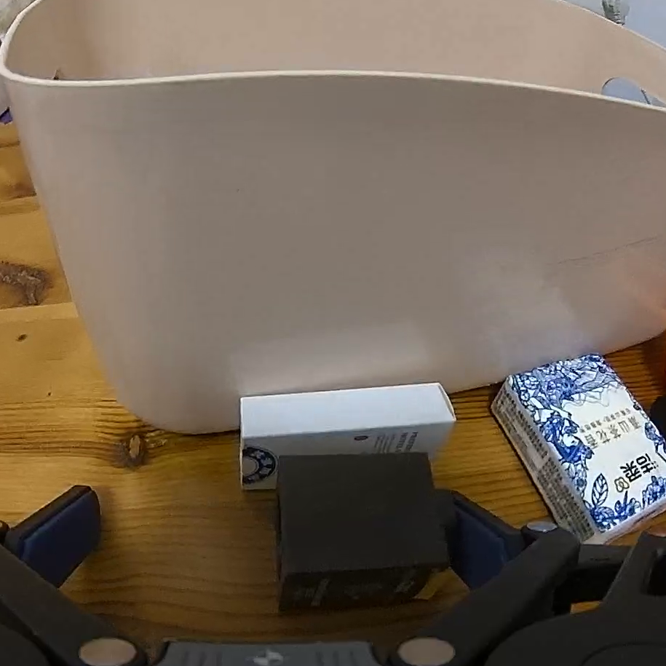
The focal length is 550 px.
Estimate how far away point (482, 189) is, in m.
0.104
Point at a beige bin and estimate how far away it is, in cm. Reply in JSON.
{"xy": [375, 197], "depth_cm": 10.1}
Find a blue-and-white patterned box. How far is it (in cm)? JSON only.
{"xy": [587, 442], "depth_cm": 15.0}
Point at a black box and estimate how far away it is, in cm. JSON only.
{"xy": [358, 531], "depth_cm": 11.9}
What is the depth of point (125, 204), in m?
0.096
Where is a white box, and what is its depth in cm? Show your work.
Position in the image: (338, 425)
Edge pixels: (240, 444), (451, 428)
Size in the image = sqrt((451 - 240)**2 + (444 - 428)**2) = 212 px
True size ~ 5.8 cm
Depth = focal length * true size / size in the image = 550 * 5.8 / 212 = 15.0 cm
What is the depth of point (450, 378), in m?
0.164
